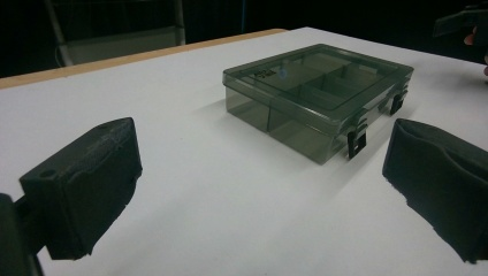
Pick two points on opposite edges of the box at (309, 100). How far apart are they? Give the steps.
Real size ≈ 16.4 cm
Edge pixels: (224, 78), (375, 118)
Apparent size = √((375 − 224)² + (118 − 78)²) = 156 px
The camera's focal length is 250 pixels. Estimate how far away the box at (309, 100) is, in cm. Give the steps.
Depth = focal length × real size / apparent size = 250 × 16.4 / 156 = 26.3 cm
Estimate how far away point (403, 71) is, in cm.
29.0
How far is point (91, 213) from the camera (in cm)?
6.3
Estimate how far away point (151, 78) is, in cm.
34.6
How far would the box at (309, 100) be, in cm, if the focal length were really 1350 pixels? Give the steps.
Depth = focal length × real size / apparent size = 1350 × 16.4 / 156 = 141.9 cm
